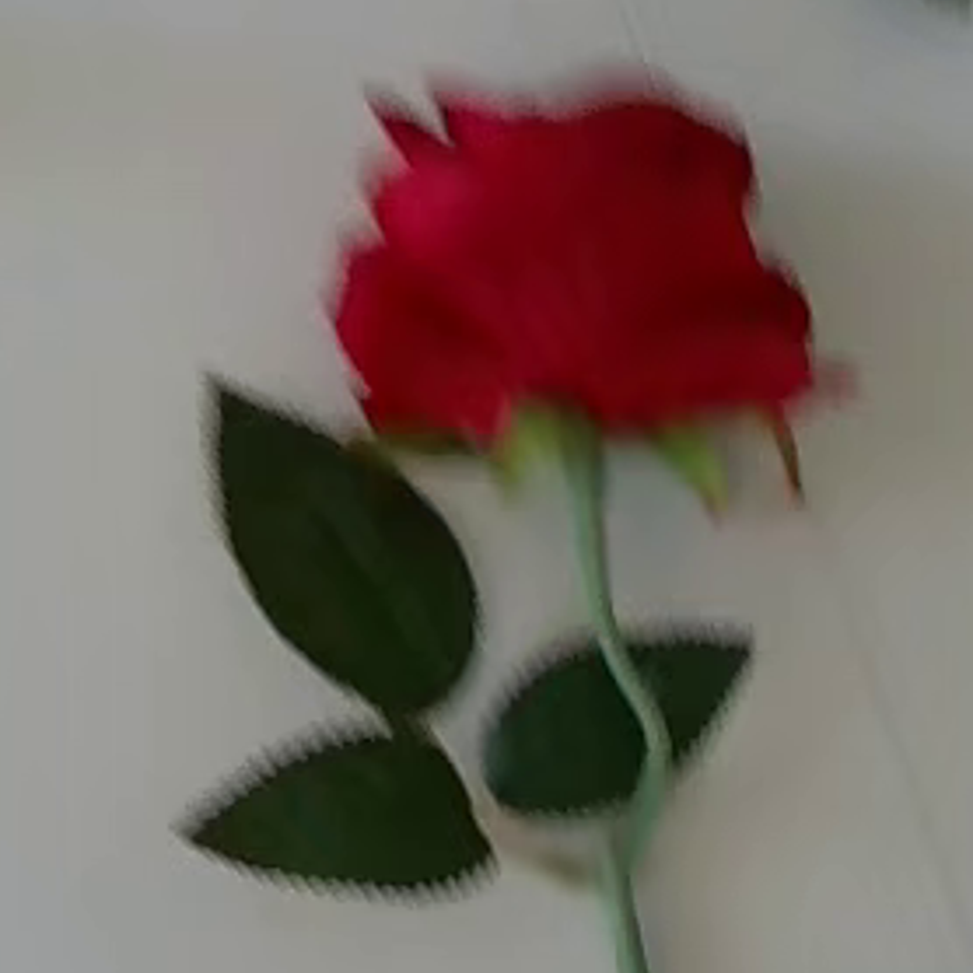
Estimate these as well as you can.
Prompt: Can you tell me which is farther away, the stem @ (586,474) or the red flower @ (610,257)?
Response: The stem.

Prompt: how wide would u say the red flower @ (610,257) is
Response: The red flower @ (610,257): about 6.9 centimetres.

